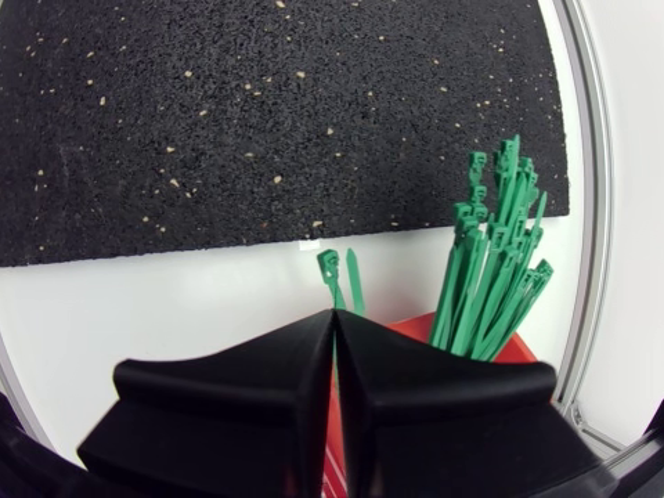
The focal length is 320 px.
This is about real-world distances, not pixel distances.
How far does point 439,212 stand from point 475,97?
109 mm

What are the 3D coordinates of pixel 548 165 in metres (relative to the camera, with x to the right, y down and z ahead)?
(0.233, -0.087, 0.272)

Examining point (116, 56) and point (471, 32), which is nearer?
point (116, 56)

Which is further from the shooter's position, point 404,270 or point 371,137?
point 404,270

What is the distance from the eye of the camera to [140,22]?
0.453 feet

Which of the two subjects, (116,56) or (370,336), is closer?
(370,336)

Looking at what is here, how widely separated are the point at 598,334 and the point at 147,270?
1.891 ft

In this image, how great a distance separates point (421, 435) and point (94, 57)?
244 millimetres

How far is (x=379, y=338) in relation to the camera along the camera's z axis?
0.075 metres

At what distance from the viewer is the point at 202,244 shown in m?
0.180

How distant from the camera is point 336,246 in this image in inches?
8.67

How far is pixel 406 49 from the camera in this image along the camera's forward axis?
20.1 cm

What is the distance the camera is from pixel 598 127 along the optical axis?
0.946 ft

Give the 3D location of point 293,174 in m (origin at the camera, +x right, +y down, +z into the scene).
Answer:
(-0.024, -0.046, 0.191)

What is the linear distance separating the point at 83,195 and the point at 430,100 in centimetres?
25.4

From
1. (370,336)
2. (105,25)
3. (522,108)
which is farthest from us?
(522,108)

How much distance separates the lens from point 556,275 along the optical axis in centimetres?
32.6

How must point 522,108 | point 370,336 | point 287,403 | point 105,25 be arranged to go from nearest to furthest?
point 287,403 < point 370,336 < point 105,25 < point 522,108

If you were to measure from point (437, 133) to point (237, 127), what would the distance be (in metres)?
0.147

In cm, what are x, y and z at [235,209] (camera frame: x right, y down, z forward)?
(-5.8, -2.3, 18.3)

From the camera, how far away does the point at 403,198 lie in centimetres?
21.9

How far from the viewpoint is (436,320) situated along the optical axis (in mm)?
163

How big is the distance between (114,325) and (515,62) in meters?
0.421
